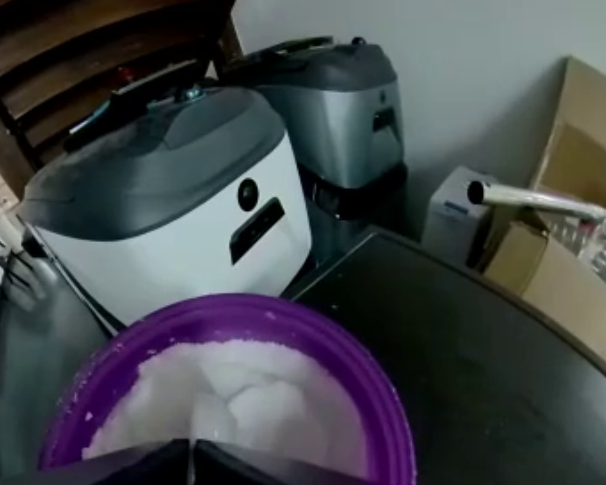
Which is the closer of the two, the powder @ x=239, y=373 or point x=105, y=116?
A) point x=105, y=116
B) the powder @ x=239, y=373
B
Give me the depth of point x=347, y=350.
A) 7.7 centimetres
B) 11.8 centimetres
B
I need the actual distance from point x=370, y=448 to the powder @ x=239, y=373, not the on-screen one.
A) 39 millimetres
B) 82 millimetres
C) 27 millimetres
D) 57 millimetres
B
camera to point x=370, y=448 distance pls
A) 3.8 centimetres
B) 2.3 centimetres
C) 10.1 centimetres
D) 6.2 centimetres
C
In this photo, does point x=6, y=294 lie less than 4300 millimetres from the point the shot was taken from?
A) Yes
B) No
A
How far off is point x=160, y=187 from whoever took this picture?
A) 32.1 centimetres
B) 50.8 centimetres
A
